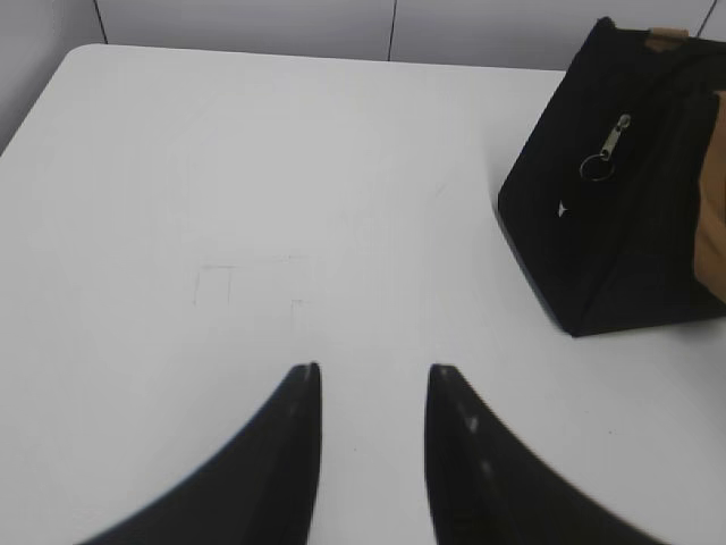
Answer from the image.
Q1. At what distance from the camera does the bag @ (613, 227) appear? [metres] Just the number.
A1. 0.366

Q2. Which is farther away in this picture, the surface at (615, 502) or the surface at (236, 83)?
A2. surface at (236, 83)

Q3. the surface at (397, 30) further than 2 m from cam
(yes/no)
A3. no

Q4. Is the surface at (374, 124) located more distant from the camera compared to the surface at (407, 256)? (yes/no)
A4. yes

Q5. what's the real distance the bag @ (613, 227) to the surface at (236, 83)
[metres] Just the number.
A5. 0.487

